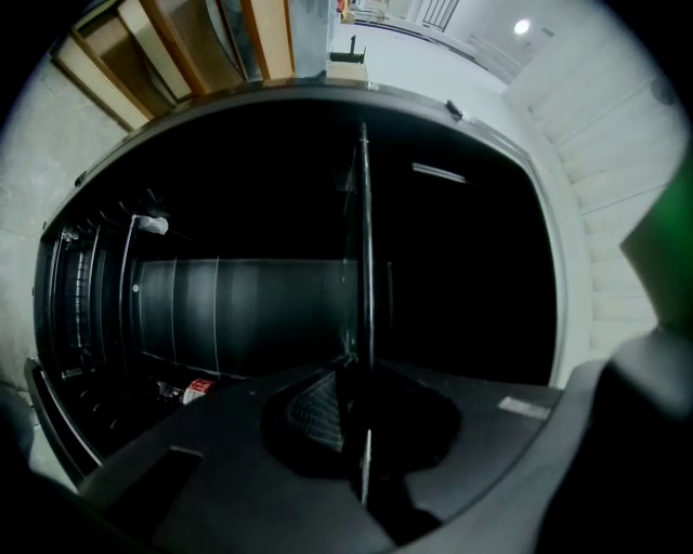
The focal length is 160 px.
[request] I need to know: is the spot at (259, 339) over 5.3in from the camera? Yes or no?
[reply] Yes
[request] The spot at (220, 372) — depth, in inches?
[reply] 11.2
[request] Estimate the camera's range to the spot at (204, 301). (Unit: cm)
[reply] 29.9
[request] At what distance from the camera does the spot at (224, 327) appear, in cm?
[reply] 30.0
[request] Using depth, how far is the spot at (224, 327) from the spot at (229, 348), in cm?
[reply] 4.9
